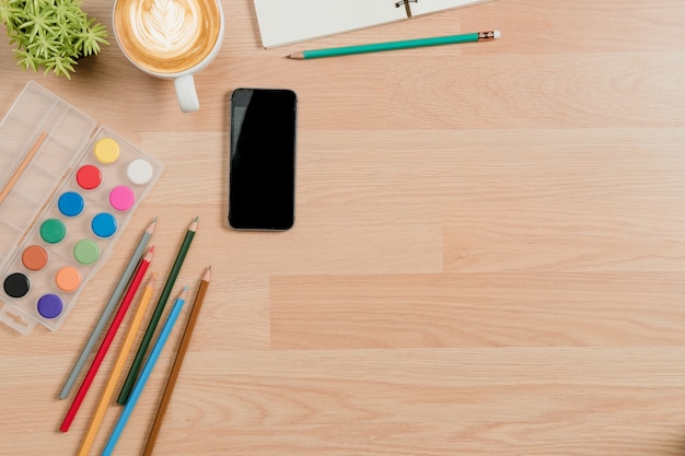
What's the z-distance of the blue colored pencil at (109, 308) from the camera, in cm? Leave out the unit.
92.8
What's the distance to the green pencil at (397, 44) from the camera position, in cm? Leave out the unit.
93.4
Please compute the straight-line distance between the green pencil at (397, 44) and the smartphone at (263, 159). Report lengths in cm. Leave out the unit.
15.5
I want to know how far the smartphone at (263, 159) is from the camera. Report lengths in cm. Leave out the unit.
93.5
Depth to the surface at (349, 370), please. Report lengths in cm. Leave out the unit.
94.3
For this image, is the red colored pencil at (107, 340) less than 70 cm away from the camera? (Y/N)
N
Compute the norm of the vector from the blue colored pencil at (109, 308) to the red colored pencil at (107, 340). Report lengths in cm. Leave out the unit.
2.8
